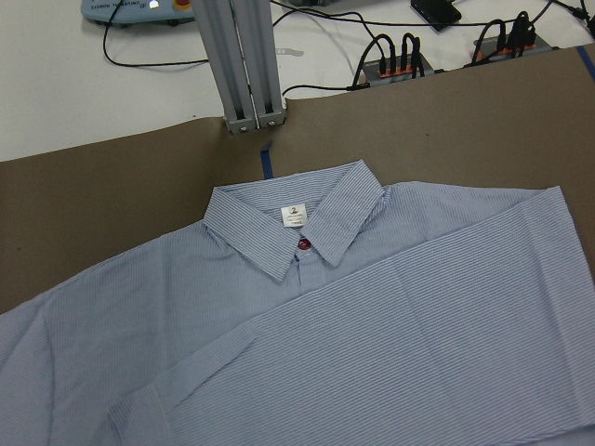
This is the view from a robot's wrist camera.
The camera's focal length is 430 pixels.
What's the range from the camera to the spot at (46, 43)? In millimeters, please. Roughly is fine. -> 707
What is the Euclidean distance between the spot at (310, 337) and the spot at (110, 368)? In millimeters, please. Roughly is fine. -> 193
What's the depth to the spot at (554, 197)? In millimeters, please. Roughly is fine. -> 447
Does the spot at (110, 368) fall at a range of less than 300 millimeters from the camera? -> no
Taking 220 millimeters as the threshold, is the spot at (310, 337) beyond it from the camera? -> yes
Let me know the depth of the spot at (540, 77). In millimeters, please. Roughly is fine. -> 507
